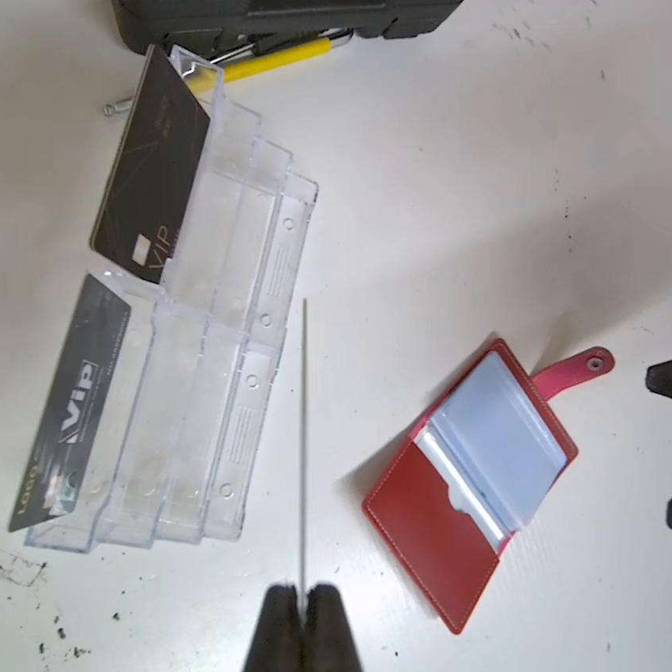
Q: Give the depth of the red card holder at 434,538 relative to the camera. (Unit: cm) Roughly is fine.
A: 34 centimeters
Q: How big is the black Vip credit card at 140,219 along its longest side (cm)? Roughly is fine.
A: 8 centimeters
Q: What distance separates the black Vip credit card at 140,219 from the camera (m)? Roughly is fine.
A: 0.22 meters
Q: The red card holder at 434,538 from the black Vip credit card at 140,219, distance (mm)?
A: 260 millimeters
